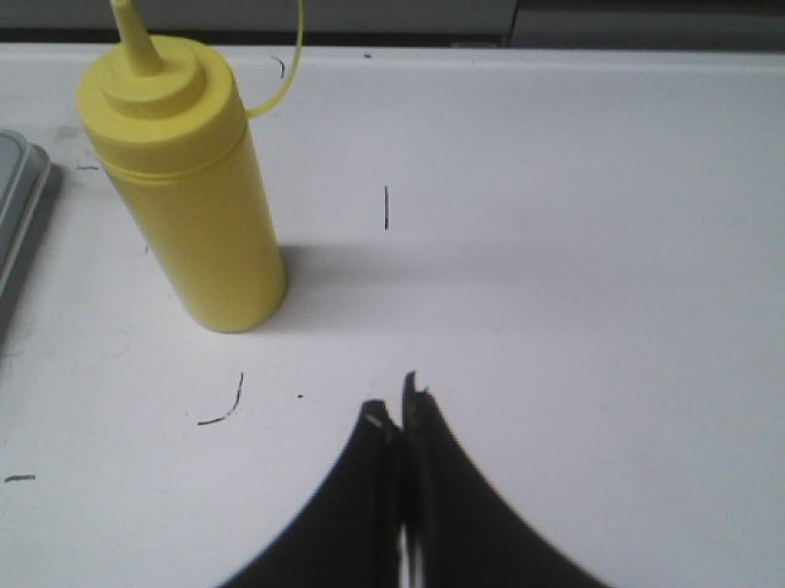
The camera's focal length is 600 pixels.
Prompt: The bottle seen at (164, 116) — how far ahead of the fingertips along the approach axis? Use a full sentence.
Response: Moving straight along its axis, the tool tip reaches the level of the bottle seen at (164, 116) after 141 mm.

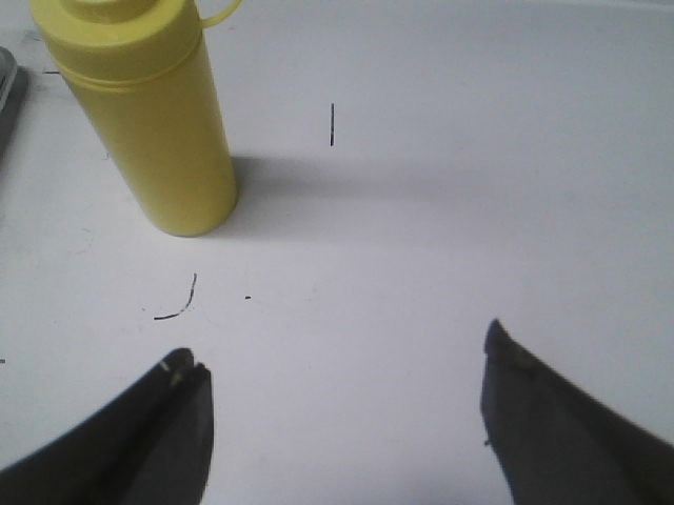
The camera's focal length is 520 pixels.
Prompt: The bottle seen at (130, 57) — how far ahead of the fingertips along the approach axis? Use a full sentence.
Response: Moving straight along its axis, the tool tip reaches the level of the bottle seen at (130, 57) after 118 mm.

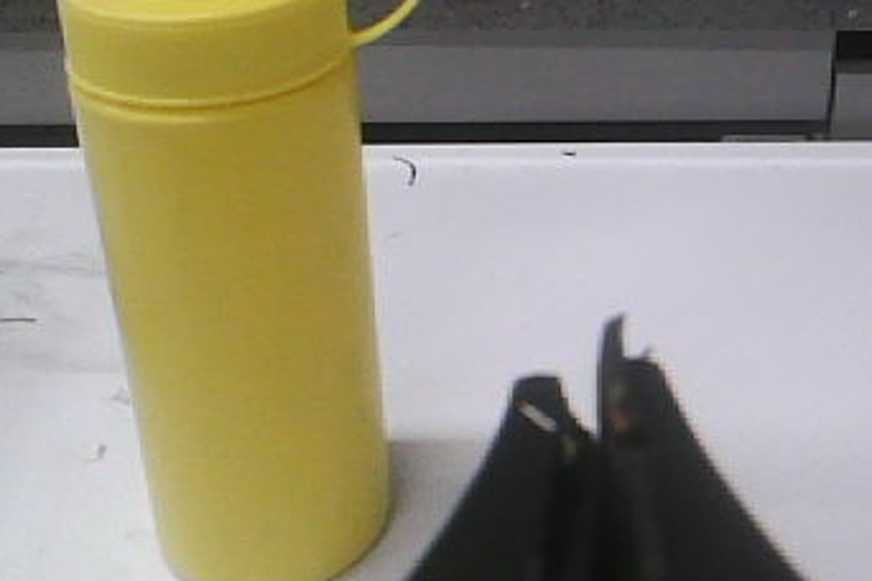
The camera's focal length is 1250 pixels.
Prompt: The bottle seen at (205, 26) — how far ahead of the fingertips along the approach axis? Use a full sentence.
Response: Moving straight along its axis, the tool tip reaches the level of the bottle seen at (205, 26) after 154 mm.

